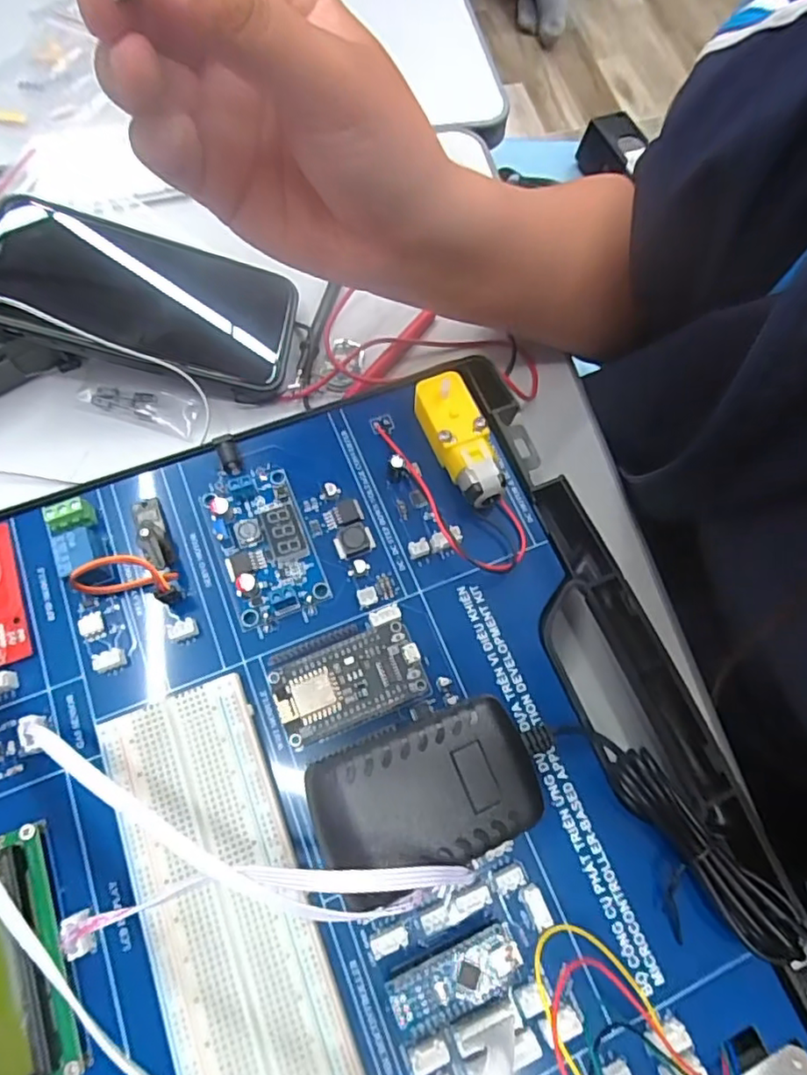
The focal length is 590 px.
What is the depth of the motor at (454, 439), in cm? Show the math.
Edges: (429, 377), (491, 501)
Actual span ~ 6.4 cm
Apparent span = sqrt((491 - 429)**2 + (501 - 377)**2) = 139 px
Distance from the camera = focal length * actual span / apparent span = 590 * 6.4 / 139 = 27.2 cm
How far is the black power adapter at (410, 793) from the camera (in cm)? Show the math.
Edges: (317, 841), (531, 755)
Actual span ~ 8.5 cm
Apparent span = sqrt((531 - 317)**2 + (841 - 755)**2) = 231 px
Distance from the camera = focal length * actual span / apparent span = 590 * 8.5 / 231 = 21.7 cm
